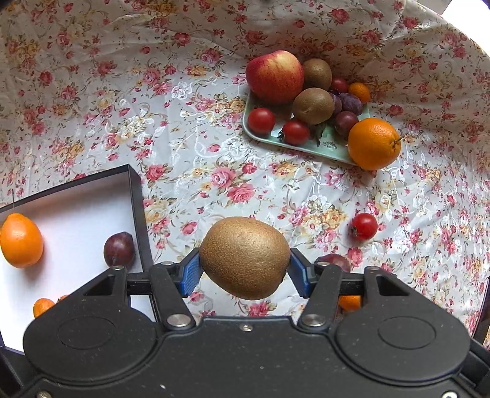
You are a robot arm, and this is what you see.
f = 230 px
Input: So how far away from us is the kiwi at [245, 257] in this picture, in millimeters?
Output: 119 millimeters
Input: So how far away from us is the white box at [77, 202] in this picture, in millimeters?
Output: 226 millimeters
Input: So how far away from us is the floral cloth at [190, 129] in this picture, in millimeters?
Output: 273 millimeters
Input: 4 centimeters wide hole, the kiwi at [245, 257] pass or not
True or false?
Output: false
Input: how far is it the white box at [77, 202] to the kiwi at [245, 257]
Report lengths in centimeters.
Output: 23.6 centimeters
